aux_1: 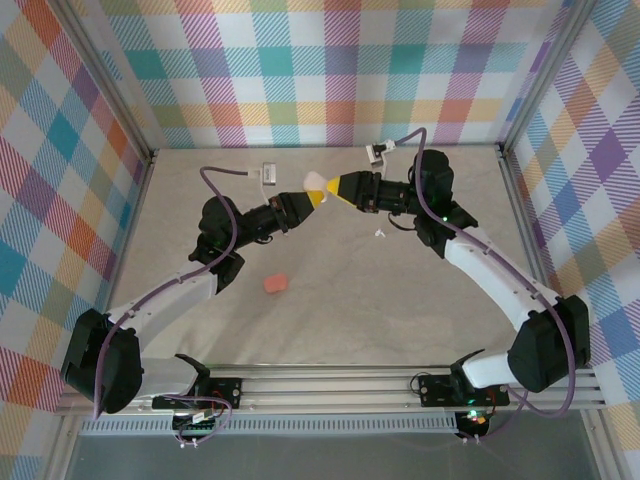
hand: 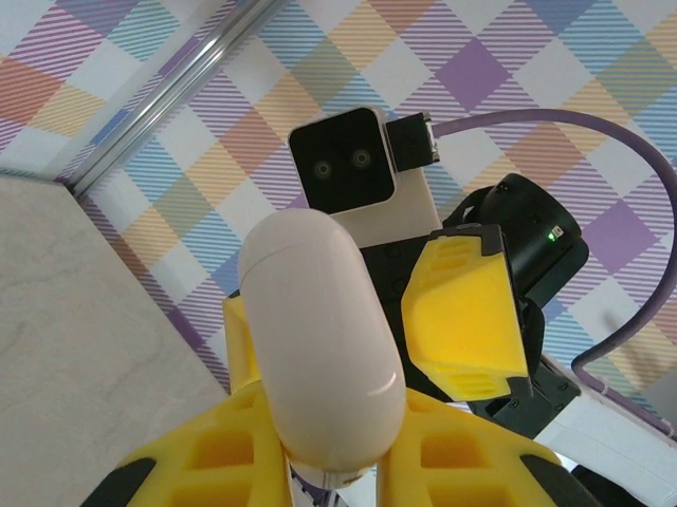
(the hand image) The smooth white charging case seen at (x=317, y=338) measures 2 centimetres across.
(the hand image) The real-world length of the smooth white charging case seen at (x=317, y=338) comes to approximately 4 centimetres.
